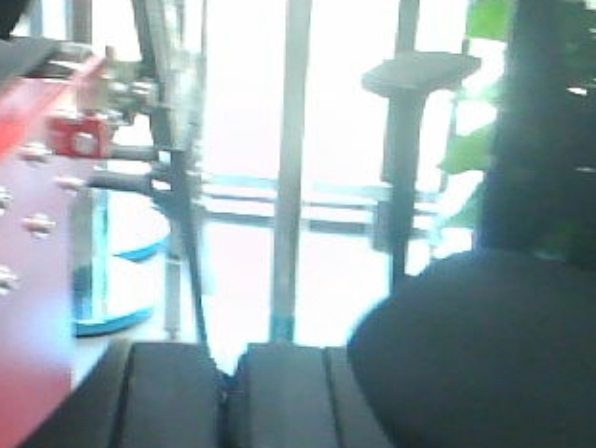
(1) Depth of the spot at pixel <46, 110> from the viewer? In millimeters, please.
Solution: 704 mm
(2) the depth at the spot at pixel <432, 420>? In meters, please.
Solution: 0.887 m
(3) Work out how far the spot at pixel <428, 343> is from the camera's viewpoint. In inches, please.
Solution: 38.9 in
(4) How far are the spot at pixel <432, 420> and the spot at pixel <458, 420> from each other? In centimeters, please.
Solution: 2.4 cm
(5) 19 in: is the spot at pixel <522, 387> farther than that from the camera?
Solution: Yep
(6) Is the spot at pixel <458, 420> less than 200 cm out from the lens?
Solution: Yep
